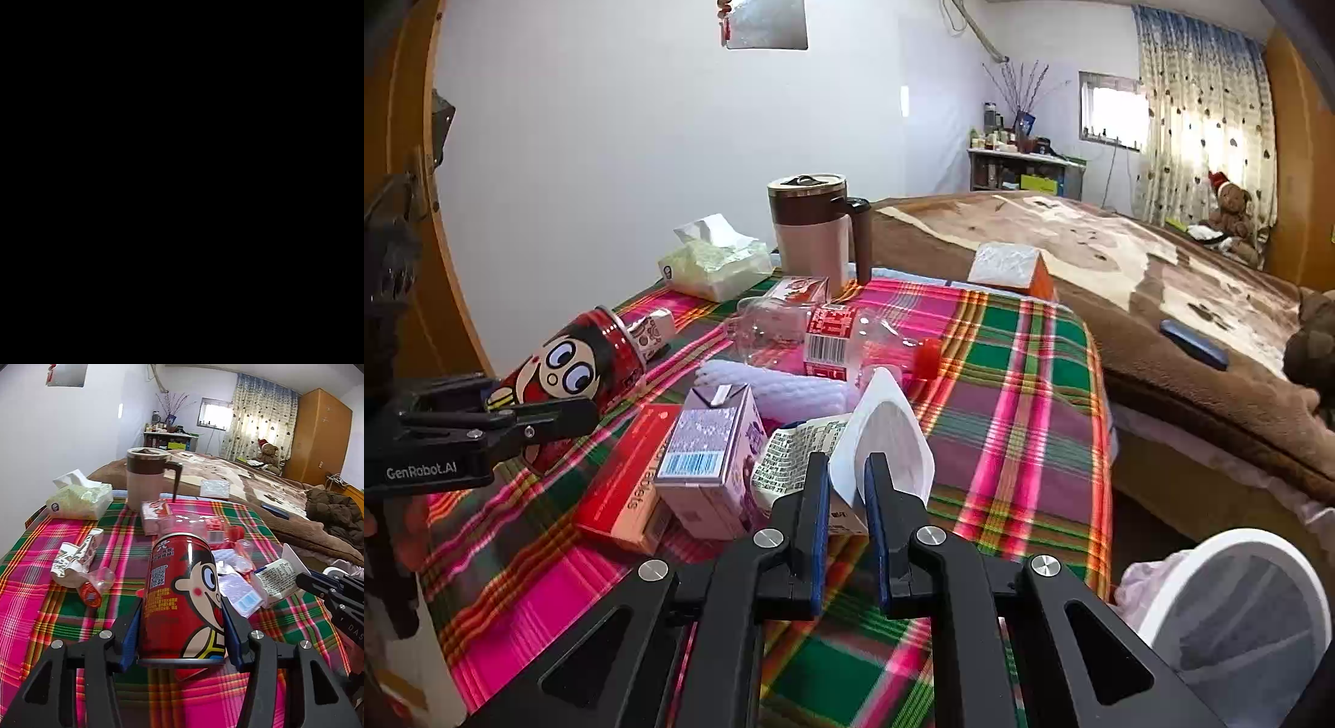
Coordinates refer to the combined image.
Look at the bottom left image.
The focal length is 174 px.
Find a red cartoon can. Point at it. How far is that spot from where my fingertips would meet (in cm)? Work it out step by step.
Where the fingertips would meet: at (180, 603), depth ≈ 13.1 cm
Red cartoon can: at (183, 596), depth ≈ 8.7 cm
Forward = object depth − fingertip depth = 8.7 − 13.1 = -4.4 cm
Right of the fingertips ≈ 0.2 cm
Down from the fingertips ≈ -1.5 cm
Distance = √(forward² + right² + down²) = √((-4.4)² + 0.2² + (-1.5)²) = 4.7 cm
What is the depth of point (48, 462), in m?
0.82
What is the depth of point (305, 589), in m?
0.15
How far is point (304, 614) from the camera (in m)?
0.21
